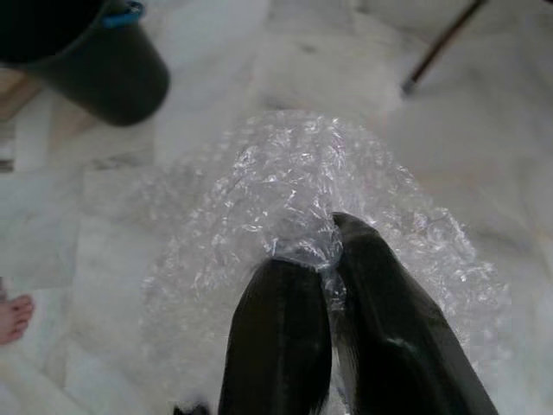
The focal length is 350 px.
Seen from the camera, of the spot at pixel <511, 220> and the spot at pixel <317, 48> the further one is the spot at pixel <317, 48>.
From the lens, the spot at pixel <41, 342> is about 31.6 inches away.
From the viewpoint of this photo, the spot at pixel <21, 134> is 38.5 inches away.
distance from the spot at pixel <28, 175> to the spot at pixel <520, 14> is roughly 51.0 inches
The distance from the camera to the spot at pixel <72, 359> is 30.5 inches.
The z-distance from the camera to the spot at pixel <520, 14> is 32.5 inches.
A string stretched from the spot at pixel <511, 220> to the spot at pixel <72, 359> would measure 38.2 inches.
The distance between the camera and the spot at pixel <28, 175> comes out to 36.7 inches.
